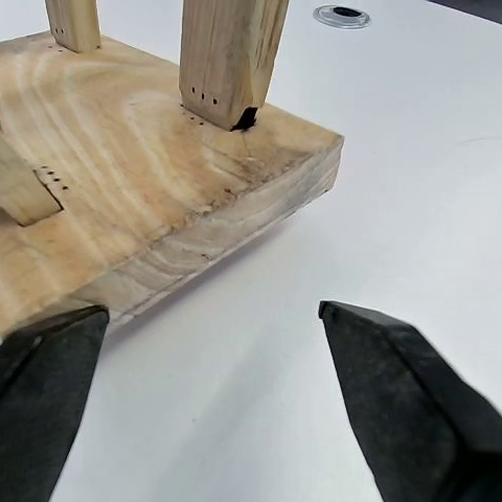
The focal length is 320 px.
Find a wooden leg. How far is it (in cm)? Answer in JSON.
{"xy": [231, 37], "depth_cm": 12.1}
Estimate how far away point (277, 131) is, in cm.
14.1
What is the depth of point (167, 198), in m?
0.12
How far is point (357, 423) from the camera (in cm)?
7.8
